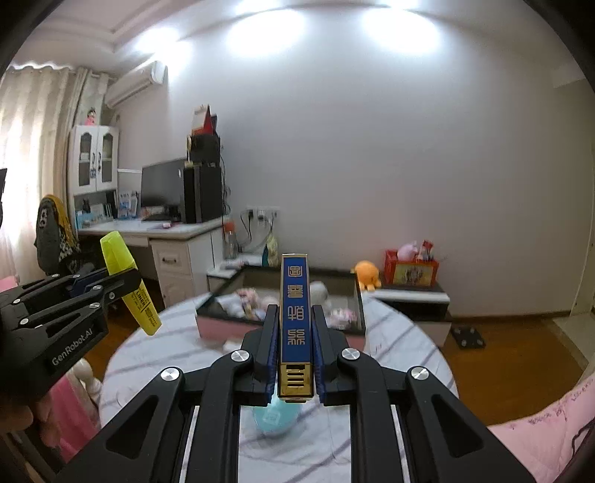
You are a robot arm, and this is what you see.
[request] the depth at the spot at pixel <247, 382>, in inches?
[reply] 2.7 in
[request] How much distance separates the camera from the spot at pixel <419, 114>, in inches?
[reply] 44.7 in
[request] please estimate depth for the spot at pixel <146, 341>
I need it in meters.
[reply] 0.327 m
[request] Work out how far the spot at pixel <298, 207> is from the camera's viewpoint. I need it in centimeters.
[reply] 149.3 cm
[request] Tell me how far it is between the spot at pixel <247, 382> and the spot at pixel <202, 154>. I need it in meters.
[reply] 1.467 m
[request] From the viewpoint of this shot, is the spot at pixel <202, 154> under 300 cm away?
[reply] yep
